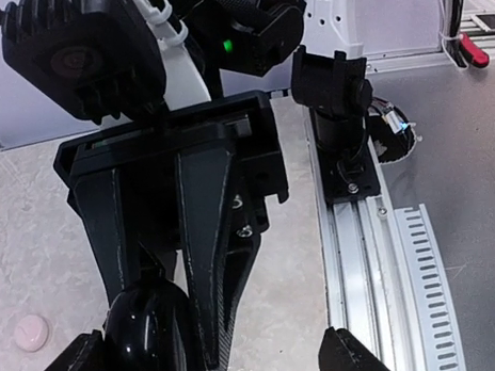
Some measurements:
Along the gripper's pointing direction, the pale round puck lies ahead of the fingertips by 20.6 centimetres.
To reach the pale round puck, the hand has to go left.
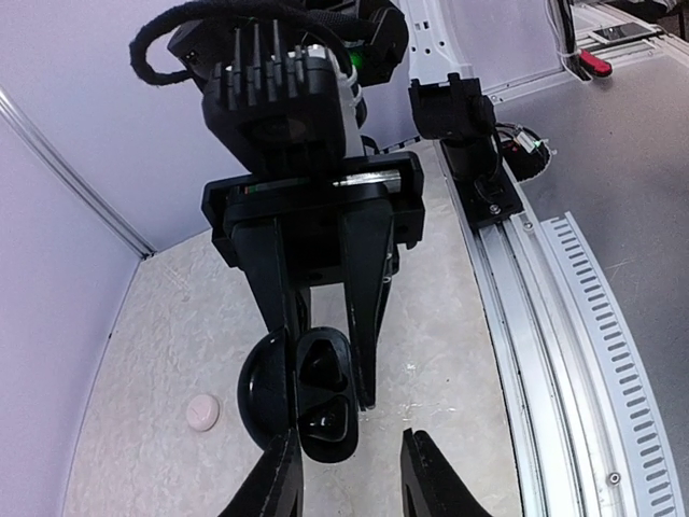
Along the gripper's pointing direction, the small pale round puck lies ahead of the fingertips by 24.1 centimetres.
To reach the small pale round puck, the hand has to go left.
